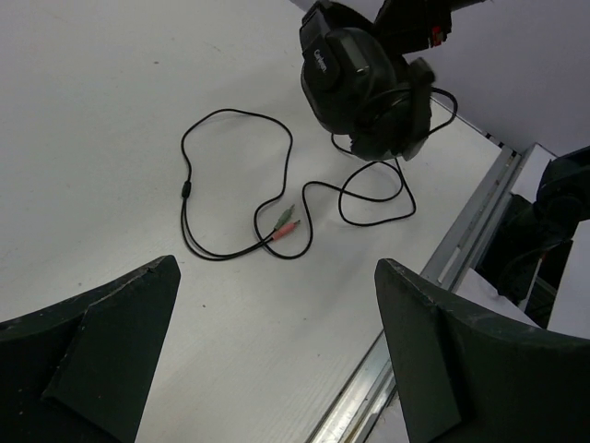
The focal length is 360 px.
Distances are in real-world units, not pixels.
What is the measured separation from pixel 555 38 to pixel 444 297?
0.723 meters

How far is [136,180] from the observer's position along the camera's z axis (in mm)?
415

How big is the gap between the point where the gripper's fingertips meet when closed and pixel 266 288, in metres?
0.241

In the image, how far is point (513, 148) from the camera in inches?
28.46

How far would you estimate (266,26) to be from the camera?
68.3 cm

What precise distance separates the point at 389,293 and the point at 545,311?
1.565 feet

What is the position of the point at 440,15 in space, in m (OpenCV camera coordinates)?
(0.153, -0.211, 0.360)

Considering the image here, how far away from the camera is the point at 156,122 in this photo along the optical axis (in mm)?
472

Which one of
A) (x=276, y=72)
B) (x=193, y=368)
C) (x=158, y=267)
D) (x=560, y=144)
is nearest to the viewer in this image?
(x=158, y=267)

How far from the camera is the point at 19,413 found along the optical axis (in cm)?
6.7

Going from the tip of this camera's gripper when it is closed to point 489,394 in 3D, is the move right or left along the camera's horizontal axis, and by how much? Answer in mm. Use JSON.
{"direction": "right", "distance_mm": 42}

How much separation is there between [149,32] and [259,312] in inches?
19.11

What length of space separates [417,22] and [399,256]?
0.264 metres

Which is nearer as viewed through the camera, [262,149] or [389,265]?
[389,265]

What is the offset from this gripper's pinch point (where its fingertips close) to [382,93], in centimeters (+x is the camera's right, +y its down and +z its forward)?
(7.5, -11.4, 11.7)

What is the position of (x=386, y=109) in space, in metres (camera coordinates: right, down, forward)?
(0.074, -0.086, 0.269)

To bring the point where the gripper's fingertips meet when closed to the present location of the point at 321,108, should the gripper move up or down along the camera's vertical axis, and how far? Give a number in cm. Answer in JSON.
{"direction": "up", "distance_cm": 11.4}

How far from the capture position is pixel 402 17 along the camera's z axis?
0.374m

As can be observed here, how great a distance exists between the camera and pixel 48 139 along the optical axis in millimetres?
411

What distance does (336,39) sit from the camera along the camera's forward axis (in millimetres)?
282

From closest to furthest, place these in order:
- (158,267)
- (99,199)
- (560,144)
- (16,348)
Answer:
(16,348) < (158,267) < (99,199) < (560,144)

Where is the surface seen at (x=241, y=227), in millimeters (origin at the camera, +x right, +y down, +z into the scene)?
(-53, 3, 418)

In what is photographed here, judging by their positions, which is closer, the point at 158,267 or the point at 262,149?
the point at 158,267

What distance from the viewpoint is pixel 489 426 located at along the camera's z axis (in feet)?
0.227

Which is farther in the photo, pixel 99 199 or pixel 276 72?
pixel 276 72

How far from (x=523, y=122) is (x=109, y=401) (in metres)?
0.813

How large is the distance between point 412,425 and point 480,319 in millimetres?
45
